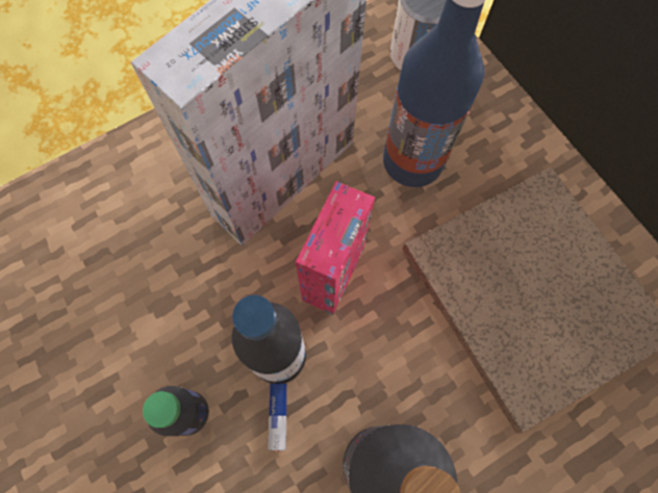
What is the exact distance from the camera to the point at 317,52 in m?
0.46

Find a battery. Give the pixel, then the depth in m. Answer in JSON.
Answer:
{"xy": [277, 417], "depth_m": 0.584}

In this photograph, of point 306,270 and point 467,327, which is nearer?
point 306,270

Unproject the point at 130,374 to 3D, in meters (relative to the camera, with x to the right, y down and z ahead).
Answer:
(-0.216, 0.139, 0.614)

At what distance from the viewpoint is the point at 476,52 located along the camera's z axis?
482 mm

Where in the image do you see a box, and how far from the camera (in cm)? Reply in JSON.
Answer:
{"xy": [266, 77], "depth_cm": 42.8}

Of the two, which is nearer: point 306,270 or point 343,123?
point 306,270

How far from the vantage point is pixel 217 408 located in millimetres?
604

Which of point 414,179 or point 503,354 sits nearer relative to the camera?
point 503,354

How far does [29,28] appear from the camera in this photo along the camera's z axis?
1529 mm

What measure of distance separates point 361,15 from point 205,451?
45.5 cm

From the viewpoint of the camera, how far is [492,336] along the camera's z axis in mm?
607

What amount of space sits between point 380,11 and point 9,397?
2.161 feet

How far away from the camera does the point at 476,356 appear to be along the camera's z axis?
0.60 metres

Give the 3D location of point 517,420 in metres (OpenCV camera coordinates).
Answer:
(0.190, 0.175, 0.582)

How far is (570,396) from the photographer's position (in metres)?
0.59

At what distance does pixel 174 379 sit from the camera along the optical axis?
0.61 m

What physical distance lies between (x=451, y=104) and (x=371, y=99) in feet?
0.75

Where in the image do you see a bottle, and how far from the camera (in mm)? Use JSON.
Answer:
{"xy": [176, 411], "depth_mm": 498}

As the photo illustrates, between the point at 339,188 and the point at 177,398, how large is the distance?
0.24 meters
